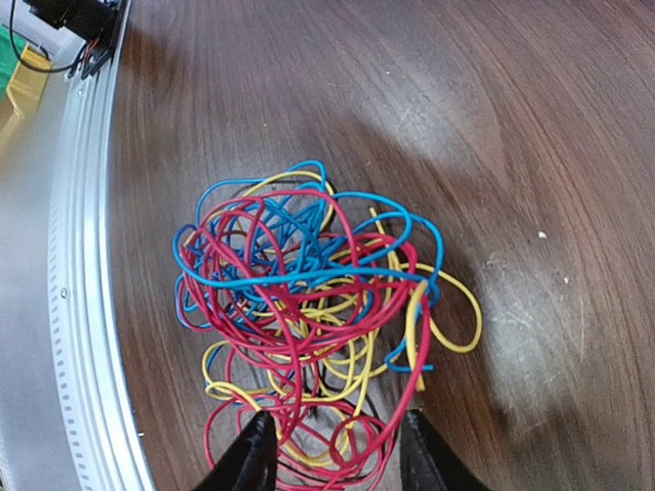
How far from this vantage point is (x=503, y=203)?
0.456ft

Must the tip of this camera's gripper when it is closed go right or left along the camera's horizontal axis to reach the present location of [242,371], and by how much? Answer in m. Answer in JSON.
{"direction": "left", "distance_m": 0.050}

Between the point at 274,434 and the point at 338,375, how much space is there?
0.07 meters

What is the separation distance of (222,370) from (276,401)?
0.150ft

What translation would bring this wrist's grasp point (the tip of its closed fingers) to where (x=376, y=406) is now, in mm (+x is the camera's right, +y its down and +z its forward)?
(18, 18, 50)

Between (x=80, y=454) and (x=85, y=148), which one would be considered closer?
(x=80, y=454)

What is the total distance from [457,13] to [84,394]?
396 mm

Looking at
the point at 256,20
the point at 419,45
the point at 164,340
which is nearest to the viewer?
the point at 419,45

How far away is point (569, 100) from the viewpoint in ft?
0.43

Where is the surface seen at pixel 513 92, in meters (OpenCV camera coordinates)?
(0.089, -0.075, 0.145)

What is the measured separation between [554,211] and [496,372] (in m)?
0.07

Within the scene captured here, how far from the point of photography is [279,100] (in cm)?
20.0

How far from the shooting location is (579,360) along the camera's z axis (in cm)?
11.3

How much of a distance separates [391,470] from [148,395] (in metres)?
0.20

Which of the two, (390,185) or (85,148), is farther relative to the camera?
(85,148)

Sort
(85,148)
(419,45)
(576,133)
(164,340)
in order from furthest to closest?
(85,148) > (164,340) > (419,45) > (576,133)

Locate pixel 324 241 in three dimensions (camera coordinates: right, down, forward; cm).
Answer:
(-0.4, -0.1, 16.1)

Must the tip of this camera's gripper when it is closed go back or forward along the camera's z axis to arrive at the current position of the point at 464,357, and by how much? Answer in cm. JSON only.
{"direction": "forward", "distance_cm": 4.0}

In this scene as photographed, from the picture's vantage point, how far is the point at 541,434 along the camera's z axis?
0.11m

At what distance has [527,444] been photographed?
0.11 m

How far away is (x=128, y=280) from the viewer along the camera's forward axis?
8.82 inches

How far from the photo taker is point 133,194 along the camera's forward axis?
242mm

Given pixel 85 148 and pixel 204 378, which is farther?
pixel 85 148

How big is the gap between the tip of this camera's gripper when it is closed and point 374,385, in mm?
56

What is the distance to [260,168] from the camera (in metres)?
0.19

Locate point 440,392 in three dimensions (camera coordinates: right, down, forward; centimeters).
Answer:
(4.6, 6.3, 13.3)

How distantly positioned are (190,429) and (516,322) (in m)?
0.19
